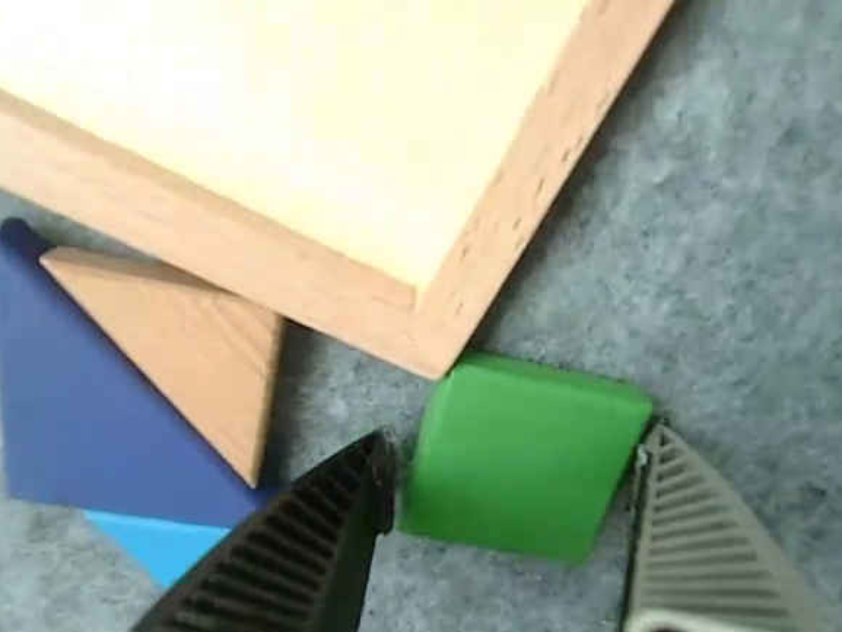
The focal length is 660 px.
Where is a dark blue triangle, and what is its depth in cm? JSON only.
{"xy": [45, 394], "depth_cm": 10.5}
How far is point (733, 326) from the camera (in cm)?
11.1
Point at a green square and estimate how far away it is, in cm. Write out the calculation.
Pixel: (526, 457)
Edge pixels: (417, 435), (620, 479)
Apparent size = sqrt((620 - 417)^2 + (479 - 435)^2) = 208 px
Actual size ≈ 3.5 cm
Depth = focal length * actual size / apparent size = 660 * 3.5 / 208 = 11.1 cm
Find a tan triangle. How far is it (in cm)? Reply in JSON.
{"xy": [184, 342], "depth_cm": 10.2}
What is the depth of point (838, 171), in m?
0.10
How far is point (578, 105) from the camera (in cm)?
8.8
